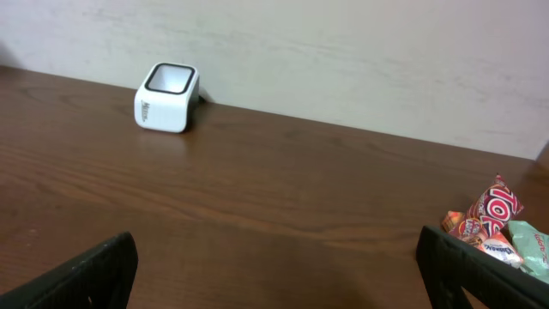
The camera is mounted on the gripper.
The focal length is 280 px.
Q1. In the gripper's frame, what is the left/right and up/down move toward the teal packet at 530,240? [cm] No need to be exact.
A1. 30 cm to the right / 16 cm down

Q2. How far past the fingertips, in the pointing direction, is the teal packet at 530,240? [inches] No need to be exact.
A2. 7 in

